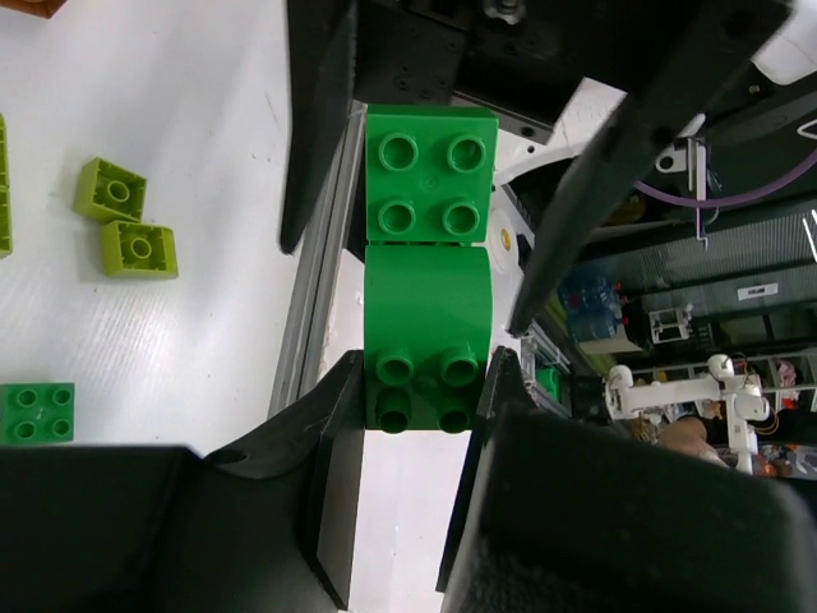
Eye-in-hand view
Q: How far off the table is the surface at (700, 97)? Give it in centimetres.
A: 32.6
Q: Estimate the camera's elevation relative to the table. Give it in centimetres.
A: 31.9
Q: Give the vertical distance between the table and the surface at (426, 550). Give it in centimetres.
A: 0.0
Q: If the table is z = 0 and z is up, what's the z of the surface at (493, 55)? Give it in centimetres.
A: 26.7
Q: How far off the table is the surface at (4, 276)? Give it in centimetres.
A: 0.0
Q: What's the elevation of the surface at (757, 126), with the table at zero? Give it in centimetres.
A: 37.4
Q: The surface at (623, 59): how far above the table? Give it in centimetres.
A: 30.8
